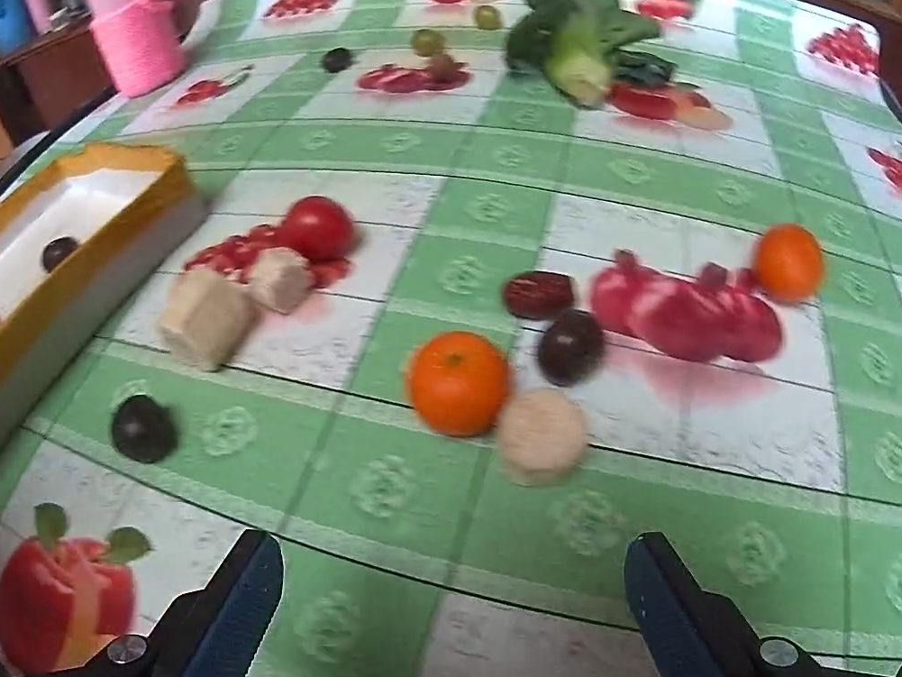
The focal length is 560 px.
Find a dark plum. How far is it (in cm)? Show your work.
Location: (570, 346)
Endpoints: (543, 377), (597, 322)
Apparent size = sqrt((597 - 543)^2 + (377 - 322)^2) = 77 px
Physical size ≈ 2.7 cm
Distance = focal length * physical size / apparent size = 560 * 2.7 / 77 = 19.6 cm
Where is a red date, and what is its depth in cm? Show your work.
Location: (536, 292)
Endpoints: (501, 295), (576, 295)
Apparent size = 576 - 501 = 75 px
Physical size ≈ 2.9 cm
Distance = focal length * physical size / apparent size = 560 * 2.9 / 75 = 21.7 cm
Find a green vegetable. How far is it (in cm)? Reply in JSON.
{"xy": [575, 38], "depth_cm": 30.6}
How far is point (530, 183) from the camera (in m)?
0.273
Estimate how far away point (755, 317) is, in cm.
21.1
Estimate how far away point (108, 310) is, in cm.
24.2
